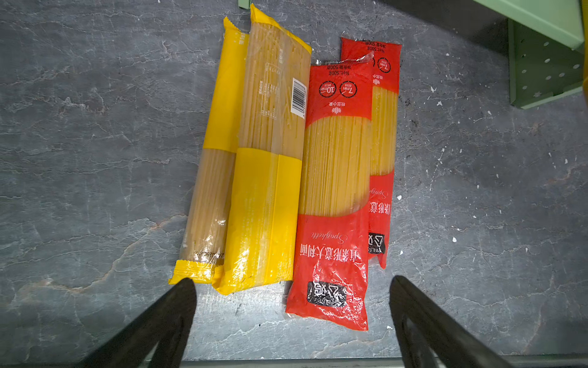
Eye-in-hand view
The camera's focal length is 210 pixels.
width of the yellow bag seen at x=268, y=164 (centimetres) ... 7.2
the yellow bag seen at x=268, y=164 estimated length (centimetres) ... 25.6
camera range to the yellow bag seen at x=268, y=164 (centimetres) ... 20.7
width (the red pack seen at x=329, y=285) (centimetres) ... 7.7
3D distance between the yellow bag seen at x=268, y=164 and the red pack seen at x=329, y=285 (centimetres) ... 13.4
